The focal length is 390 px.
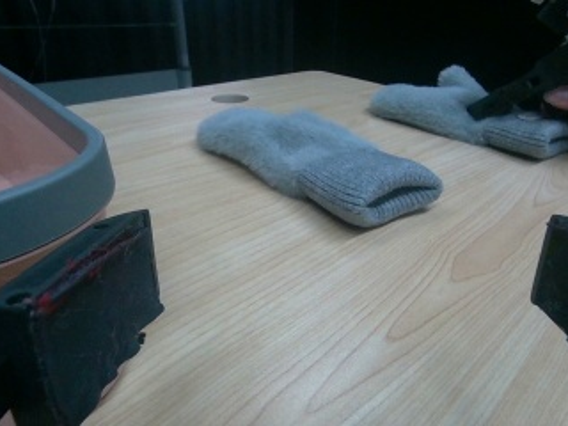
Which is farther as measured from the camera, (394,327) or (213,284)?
(213,284)

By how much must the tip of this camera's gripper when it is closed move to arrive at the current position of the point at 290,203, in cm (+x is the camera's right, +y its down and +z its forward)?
(-1.3, -1.3, 16.3)

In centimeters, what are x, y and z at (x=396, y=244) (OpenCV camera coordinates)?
(6.9, 1.9, 23.1)

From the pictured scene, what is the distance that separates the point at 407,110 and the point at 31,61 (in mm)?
1597

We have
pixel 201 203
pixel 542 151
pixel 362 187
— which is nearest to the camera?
pixel 362 187

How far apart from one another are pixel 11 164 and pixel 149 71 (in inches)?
62.21

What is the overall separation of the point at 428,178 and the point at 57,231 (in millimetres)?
212

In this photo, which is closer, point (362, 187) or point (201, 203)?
point (362, 187)

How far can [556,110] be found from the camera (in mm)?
346

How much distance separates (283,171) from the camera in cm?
27.9

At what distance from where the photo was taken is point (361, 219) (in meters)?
0.232

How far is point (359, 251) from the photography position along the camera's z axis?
0.224 metres

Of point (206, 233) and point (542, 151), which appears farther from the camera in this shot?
point (542, 151)

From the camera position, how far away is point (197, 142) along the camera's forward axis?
0.379 m

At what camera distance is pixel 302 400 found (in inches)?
5.55

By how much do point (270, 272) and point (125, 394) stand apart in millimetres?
88

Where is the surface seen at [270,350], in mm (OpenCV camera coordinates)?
(-5, 57, 161)

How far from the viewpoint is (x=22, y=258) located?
9.4 cm

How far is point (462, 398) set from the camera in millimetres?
140

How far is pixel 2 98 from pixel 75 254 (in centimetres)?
20.9

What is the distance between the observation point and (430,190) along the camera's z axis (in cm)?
25.5

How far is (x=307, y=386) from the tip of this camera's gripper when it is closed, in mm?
70

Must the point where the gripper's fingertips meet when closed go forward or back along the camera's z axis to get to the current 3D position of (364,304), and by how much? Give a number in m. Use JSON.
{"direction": "forward", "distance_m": 0.074}

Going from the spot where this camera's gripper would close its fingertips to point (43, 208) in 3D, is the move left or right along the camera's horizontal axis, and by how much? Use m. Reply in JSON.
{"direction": "left", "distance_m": 0.075}

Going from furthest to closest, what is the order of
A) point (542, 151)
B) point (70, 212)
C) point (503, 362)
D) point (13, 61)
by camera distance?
point (13, 61), point (542, 151), point (503, 362), point (70, 212)

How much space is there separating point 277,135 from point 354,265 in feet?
0.458

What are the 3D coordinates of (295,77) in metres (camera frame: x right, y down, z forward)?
(0.021, -0.233, 0.657)
